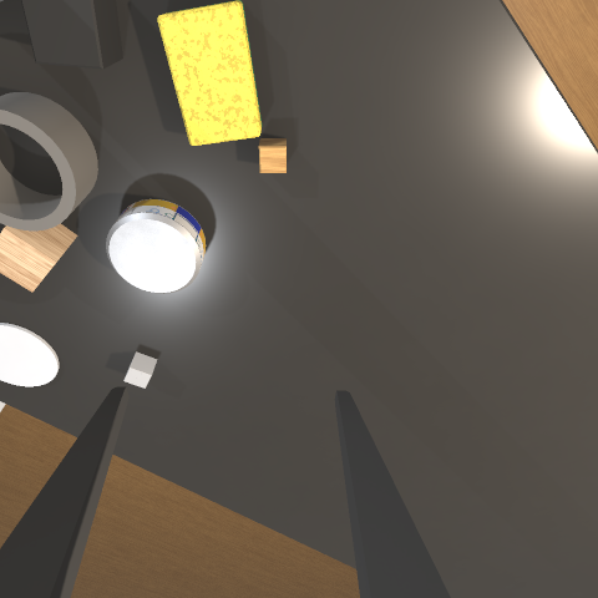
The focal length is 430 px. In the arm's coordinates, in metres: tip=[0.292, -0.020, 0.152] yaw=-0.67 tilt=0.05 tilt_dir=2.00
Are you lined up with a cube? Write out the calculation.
Cube: pixel (273, 156)
Spot straight below the gripper: (266, 152)
Offset right in the image ≈ 0.005 m
Offset up in the image ≈ -0.003 m
Image right, in the arm's axes = (cos(yaw), sin(yaw)) = (cos(-0.67), sin(-0.67)) = (0.784, -0.621)
Image up, in the arm's axes = (-sin(yaw), cos(yaw)) = (0.621, 0.784)
Move = offset right × image right + offset up × image up = 0.005 × (0.784, -0.621) + (-0.003) × (0.621, 0.784) = (0.002, -0.005) m
Target = tip + move = (0.292, -0.020) + (0.002, -0.005) = (0.294, -0.025) m
Length of the move = √(0.002² + (-0.005)²) = 0.005 m
Lined up (within 0.02 m)? 0.005 < 0.02, so yes
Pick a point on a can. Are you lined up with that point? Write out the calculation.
Can: pixel (156, 246)
Spot straight below the gripper: (266, 152)
Offset right in the image ≈ -0.094 m
Offset up in the image ≈ -0.081 m
Image right, in the arm's axes = (cos(yaw), sin(yaw)) = (cos(-0.67), sin(-0.67)) = (0.784, -0.621)
Image up, in the arm's axes = (-sin(yaw), cos(yaw)) = (0.621, 0.784)
Move = offset right × image right + offset up × image up = -0.094 × (0.784, -0.621) + (-0.081) × (0.621, 0.784) = (-0.124, -0.005) m
Target = tip + move = (0.292, -0.020) + (-0.124, -0.005) = (0.168, -0.025) m
Length of the move = √((-0.124)² + (-0.005)²) = 0.124 m
Lined up (within 0.02 m)? 0.124 ≥ 0.02, so no
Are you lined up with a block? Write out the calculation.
Block: pixel (29, 253)
Spot straight below the gripper: (266, 152)
Offset right in the image ≈ -0.202 m
Offset up in the image ≈ -0.086 m
Image right, in the arm's axes = (cos(yaw), sin(yaw)) = (cos(-0.67), sin(-0.67)) = (0.784, -0.621)
Image up, in the arm's axes = (-sin(yaw), cos(yaw)) = (0.621, 0.784)
Move = offset right × image right + offset up × image up = -0.202 × (0.784, -0.621) + (-0.086) × (0.621, 0.784) = (-0.212, 0.058) m
Target = tip + move = (0.292, -0.020) + (-0.212, 0.058) = (0.080, 0.038) m
Length of the move = √((-0.212)² + 0.058²) = 0.220 m
Lined up (within 0.02 m)? 0.220 ≥ 0.02, so no
